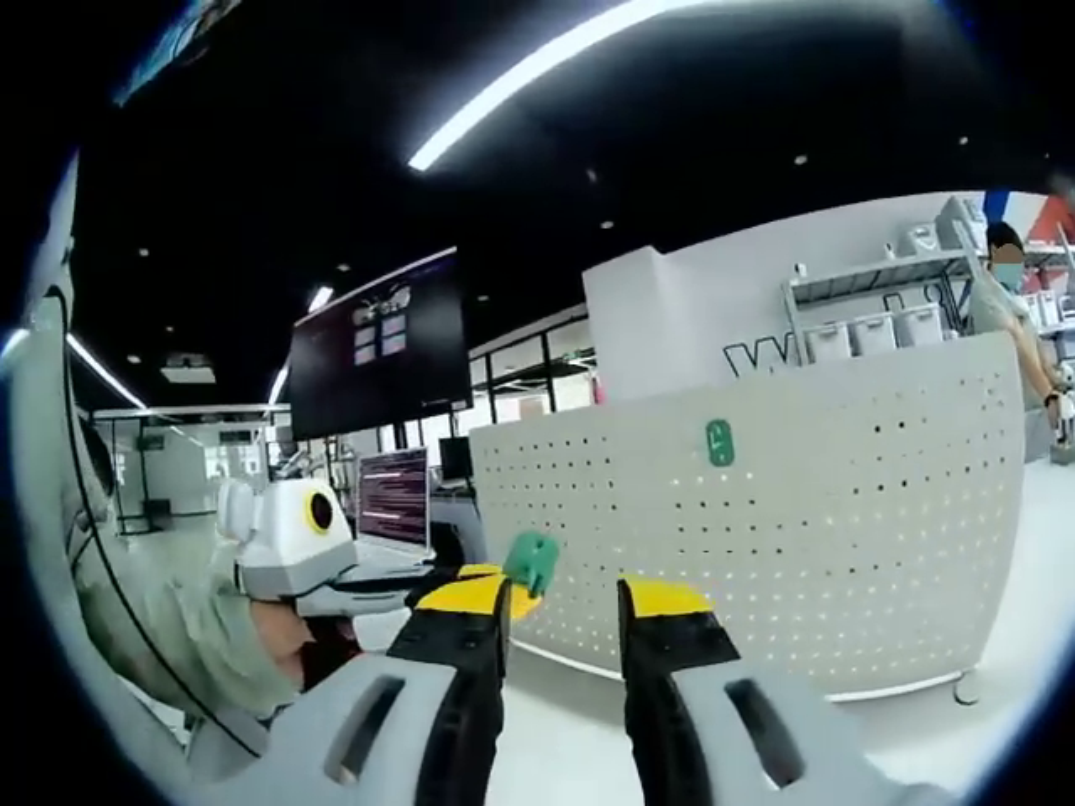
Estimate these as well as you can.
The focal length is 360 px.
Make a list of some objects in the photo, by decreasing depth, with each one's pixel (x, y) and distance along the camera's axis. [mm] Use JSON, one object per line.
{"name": "black computer monitor", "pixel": [456, 455], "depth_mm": 2879}
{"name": "white storage bin", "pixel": [830, 341], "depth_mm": 1574}
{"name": "black computer monitor", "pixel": [393, 494], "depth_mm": 787}
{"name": "black wall-mounted screen", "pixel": [393, 351], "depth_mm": 704}

